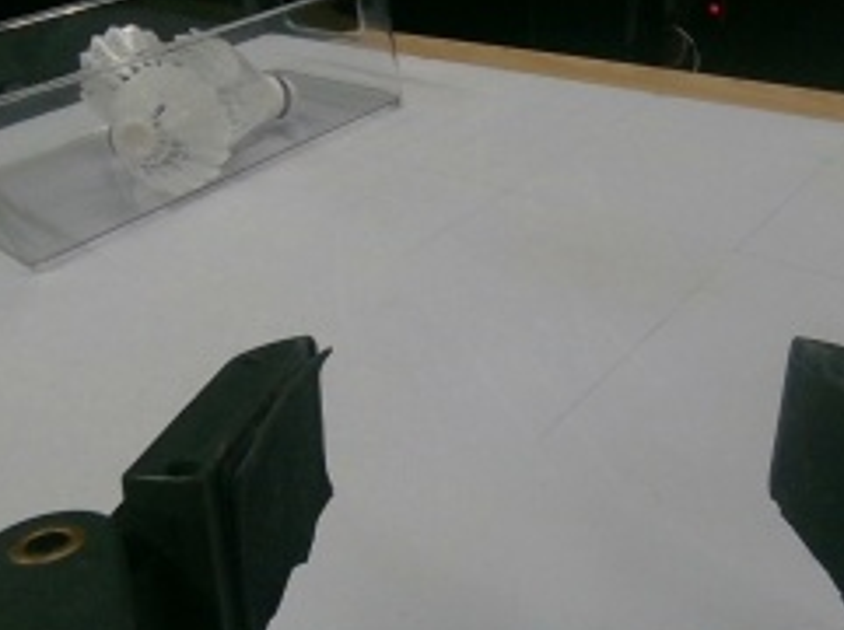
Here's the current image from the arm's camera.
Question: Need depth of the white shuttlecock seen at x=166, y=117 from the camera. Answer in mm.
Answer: 370 millimeters

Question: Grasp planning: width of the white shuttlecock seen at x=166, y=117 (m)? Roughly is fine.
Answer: 0.06 meters

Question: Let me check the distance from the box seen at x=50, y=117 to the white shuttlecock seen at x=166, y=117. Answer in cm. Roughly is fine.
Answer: 5 centimeters

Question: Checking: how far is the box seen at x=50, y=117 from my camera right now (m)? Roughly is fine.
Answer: 0.33 meters

